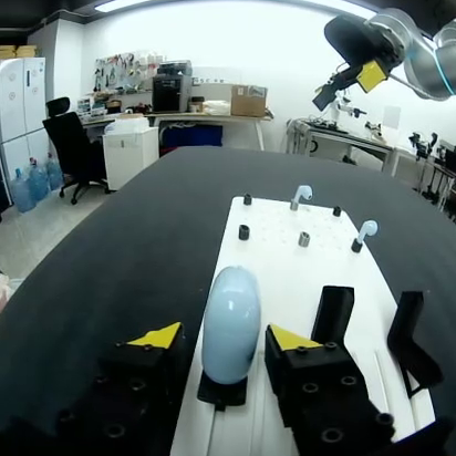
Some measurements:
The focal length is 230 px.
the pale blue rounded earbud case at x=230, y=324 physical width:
0.023 metres
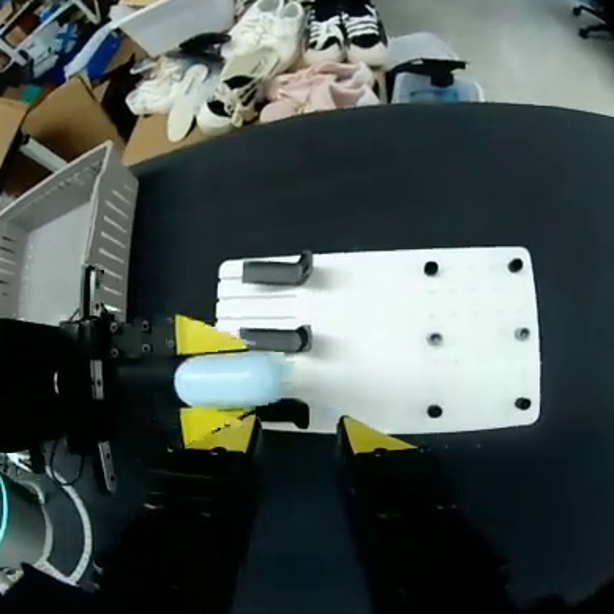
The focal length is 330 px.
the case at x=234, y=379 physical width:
0.022 metres
